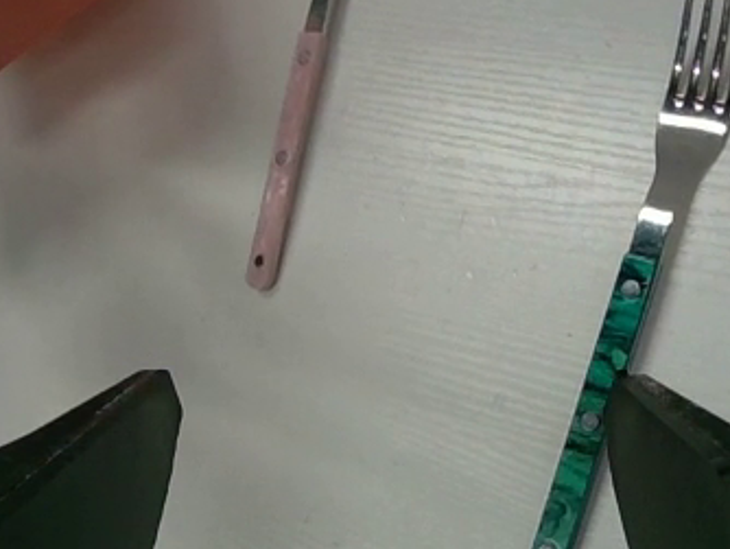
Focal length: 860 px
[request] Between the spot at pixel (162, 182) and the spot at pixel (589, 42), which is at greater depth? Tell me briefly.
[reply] The spot at pixel (162, 182).
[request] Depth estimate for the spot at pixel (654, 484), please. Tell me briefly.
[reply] Depth: 11.9 centimetres.
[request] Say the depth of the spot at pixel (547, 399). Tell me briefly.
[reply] Approximately 30.3 centimetres.
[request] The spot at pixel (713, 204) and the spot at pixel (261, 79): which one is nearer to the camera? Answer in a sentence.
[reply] The spot at pixel (713, 204) is nearer the lens.
